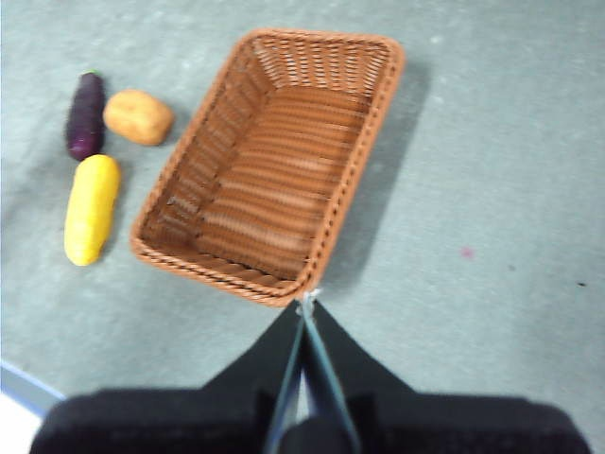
which direction does the woven reddish-brown basket at (247,205) need to be dragged to reach the yellow corn cob, right or left? -> left
Does moving the gripper forward 40 centimeters result in the fingertips passing the woven reddish-brown basket at (247,205)? Yes or no? -> Yes
If the camera-carrying gripper advances 67 centimeters, do the fingertips travel past the point even with the yellow corn cob? Yes or no? -> Yes
